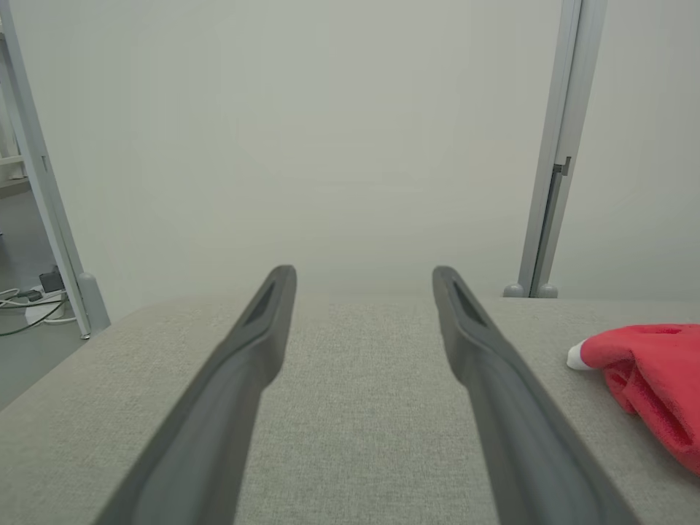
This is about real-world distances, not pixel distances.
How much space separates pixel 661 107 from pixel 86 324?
1.412 m

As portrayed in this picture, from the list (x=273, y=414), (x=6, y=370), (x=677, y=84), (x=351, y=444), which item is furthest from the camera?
(x=6, y=370)

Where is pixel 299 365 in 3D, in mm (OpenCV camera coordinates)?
(-46, 96, 338)

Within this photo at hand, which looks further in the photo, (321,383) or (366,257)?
(366,257)

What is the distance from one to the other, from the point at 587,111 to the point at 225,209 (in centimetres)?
71.3

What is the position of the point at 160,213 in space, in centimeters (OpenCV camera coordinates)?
(-40.1, -10.5, 78.0)

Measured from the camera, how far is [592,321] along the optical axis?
38.2 cm

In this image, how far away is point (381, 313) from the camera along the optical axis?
42.2 cm

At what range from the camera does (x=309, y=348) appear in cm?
36.1

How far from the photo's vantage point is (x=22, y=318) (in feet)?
3.997

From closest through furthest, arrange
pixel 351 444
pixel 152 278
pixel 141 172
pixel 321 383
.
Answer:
1. pixel 351 444
2. pixel 321 383
3. pixel 141 172
4. pixel 152 278

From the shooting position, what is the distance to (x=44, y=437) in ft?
0.942

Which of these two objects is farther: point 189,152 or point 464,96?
point 189,152

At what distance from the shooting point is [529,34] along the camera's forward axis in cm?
54.9

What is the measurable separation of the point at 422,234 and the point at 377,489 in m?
0.547

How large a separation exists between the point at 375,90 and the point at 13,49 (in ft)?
2.300

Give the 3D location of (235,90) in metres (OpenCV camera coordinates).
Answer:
(-0.209, -0.316, 0.654)

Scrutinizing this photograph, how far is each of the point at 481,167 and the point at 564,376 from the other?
45.1 cm

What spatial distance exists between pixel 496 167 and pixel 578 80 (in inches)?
7.65

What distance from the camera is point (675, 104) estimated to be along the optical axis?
0.555 meters

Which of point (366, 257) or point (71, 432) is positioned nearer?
point (71, 432)

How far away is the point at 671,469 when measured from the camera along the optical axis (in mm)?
213

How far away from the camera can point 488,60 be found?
574 millimetres
